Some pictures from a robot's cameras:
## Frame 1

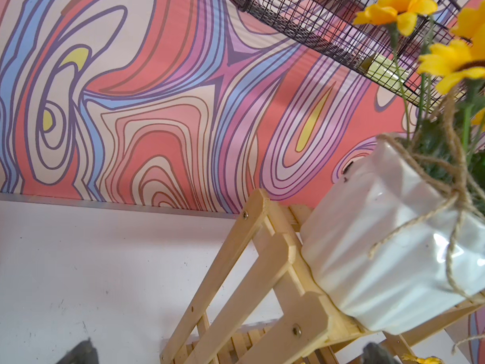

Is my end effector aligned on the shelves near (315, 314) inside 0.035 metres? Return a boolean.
false
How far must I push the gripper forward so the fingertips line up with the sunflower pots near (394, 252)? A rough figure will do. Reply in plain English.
0.04 metres more.
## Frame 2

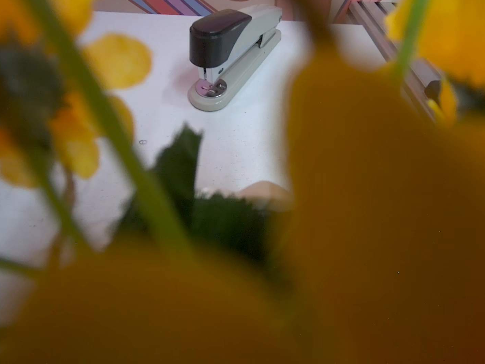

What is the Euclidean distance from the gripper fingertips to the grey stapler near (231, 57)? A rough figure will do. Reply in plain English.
0.16 metres.
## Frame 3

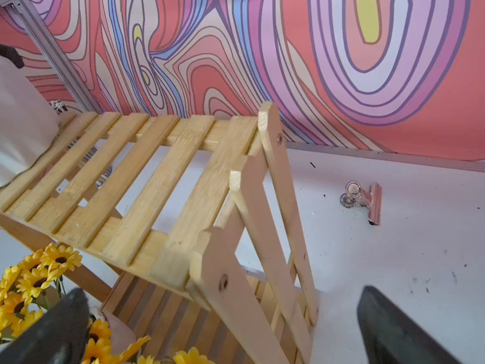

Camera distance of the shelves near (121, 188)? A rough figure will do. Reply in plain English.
I'd say 0.17 metres.
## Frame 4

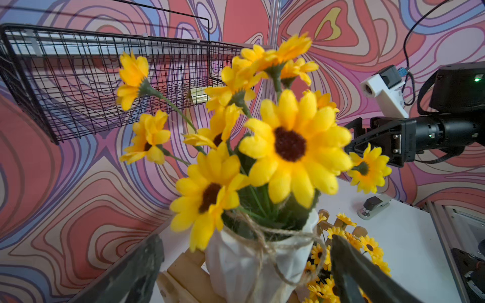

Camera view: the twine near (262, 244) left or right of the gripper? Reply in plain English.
Hmm, right.
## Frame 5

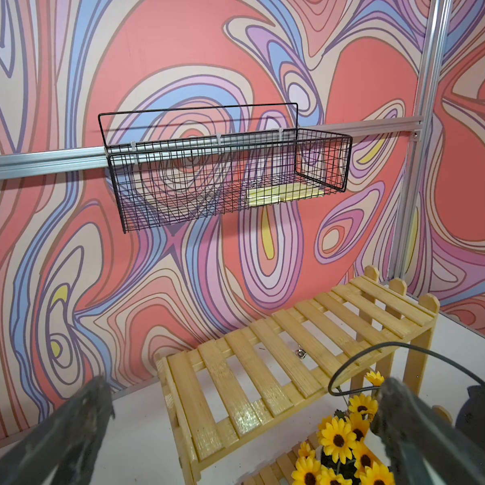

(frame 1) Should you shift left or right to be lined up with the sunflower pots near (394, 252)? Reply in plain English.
Right, no doubt.
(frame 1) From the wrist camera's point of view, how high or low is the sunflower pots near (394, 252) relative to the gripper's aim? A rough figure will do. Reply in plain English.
Move 0.01 metres up.
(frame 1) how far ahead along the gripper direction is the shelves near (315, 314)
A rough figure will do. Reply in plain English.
Approximately 0.04 metres.
